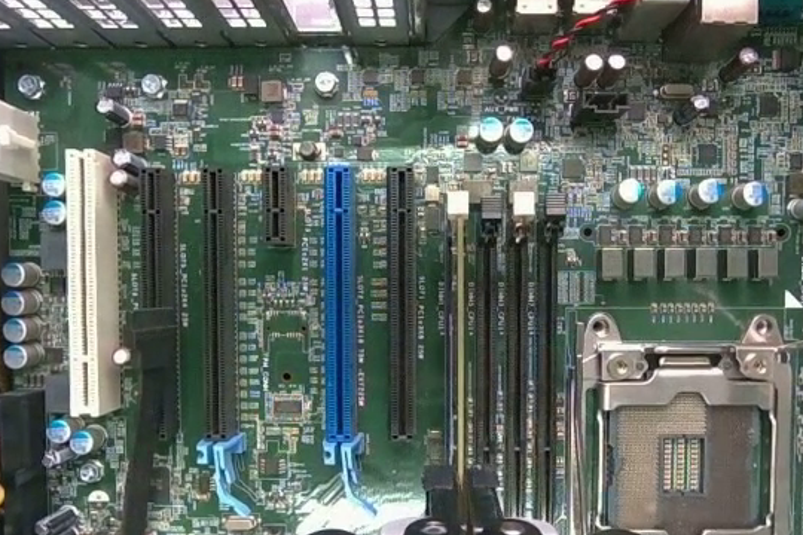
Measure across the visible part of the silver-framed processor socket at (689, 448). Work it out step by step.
Real span ≈ 6.7 cm
Endpoints: (598, 448), (793, 448)
Span in the image = 793 - 598 = 195 px
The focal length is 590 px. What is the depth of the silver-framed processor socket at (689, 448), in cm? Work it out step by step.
Distance from the camera = focal length × real span / span in the image = 590 × 6.7 / 195 = 20.3 cm
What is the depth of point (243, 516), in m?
0.202
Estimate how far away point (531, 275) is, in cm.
19.8
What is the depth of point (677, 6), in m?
0.174
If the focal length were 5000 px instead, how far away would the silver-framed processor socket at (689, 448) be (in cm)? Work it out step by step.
Distance from the camera = focal length × real span / span in the image = 5000 × 6.7 / 195 = 171.8 cm
